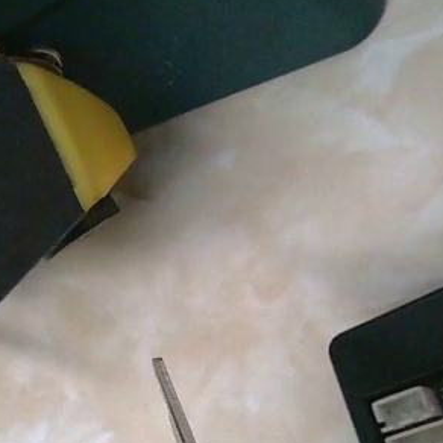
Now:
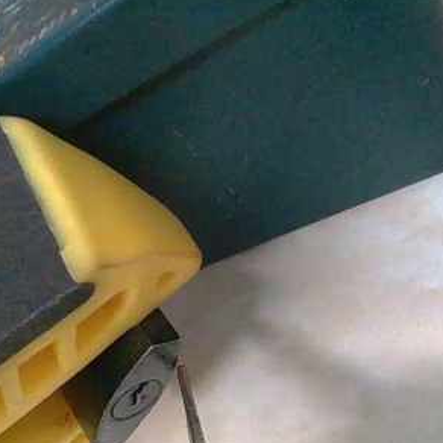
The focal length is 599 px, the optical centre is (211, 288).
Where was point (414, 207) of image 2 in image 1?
[342, 80]
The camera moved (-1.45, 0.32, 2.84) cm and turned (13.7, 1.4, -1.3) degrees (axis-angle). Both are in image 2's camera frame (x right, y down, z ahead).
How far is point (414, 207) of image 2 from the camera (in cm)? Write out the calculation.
In image 1: (342, 80)
Lens distortion: small
With the camera's turn undone = (342, 80) rotated by (-13.7, -1.4, 1.3) degrees = (323, 234)
Disparity in x = 323 - 414 = -91 px
Pixels from centre = 323 - 211 = 112 px
Depth = (focal length * move right - pixels from centre * move ahead) / disparity = (599 * (-1.45) - 112 * 2.84) / (-91) = (-868.55 - 318.08) / (-91) = -1186.63 / (-91) = 13.0 cm
